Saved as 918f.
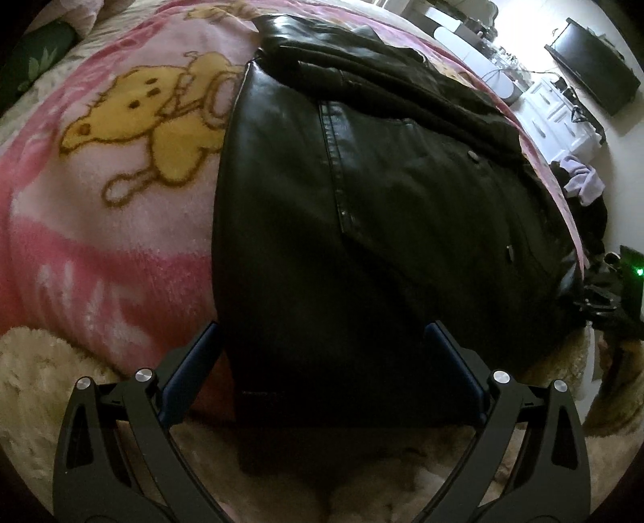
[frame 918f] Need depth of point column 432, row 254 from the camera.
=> 6 in
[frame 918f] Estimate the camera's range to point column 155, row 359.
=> 3 in
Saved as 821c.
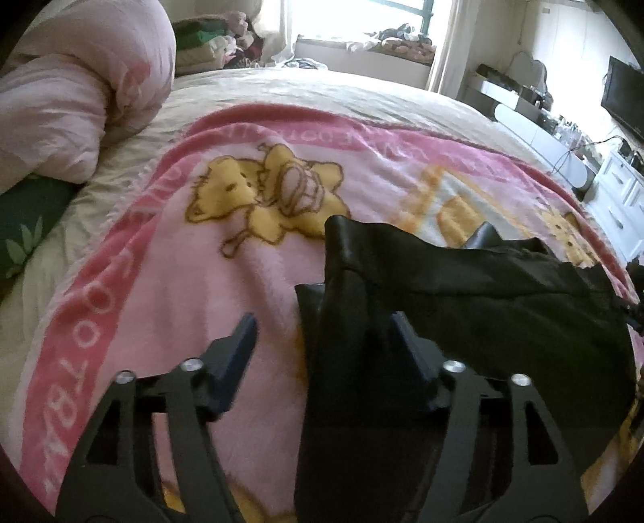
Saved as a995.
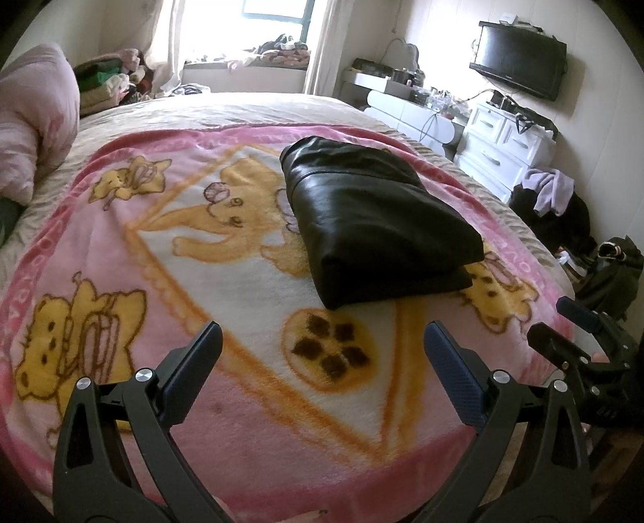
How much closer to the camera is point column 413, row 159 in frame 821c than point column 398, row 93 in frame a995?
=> 58 in
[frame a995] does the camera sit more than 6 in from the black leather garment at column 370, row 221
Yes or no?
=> Yes
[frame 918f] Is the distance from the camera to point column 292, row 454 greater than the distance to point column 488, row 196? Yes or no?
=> No
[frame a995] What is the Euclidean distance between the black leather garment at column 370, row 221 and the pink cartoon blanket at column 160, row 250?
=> 10 in
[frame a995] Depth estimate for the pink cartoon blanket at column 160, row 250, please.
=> 11 in
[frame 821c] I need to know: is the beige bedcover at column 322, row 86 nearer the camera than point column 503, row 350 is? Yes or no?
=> No
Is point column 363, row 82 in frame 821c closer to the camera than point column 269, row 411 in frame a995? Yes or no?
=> No
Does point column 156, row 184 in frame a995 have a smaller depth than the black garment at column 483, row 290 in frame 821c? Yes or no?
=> No
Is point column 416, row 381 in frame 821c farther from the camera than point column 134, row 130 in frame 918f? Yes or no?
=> No
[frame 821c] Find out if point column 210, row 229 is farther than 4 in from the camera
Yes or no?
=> Yes
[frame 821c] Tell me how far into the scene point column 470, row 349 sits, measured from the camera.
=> 5 in
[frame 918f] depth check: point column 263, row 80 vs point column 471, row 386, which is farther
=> Point column 263, row 80
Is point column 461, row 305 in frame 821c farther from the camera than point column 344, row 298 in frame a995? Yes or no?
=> No
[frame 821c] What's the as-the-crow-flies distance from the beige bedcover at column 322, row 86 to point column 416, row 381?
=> 39 in
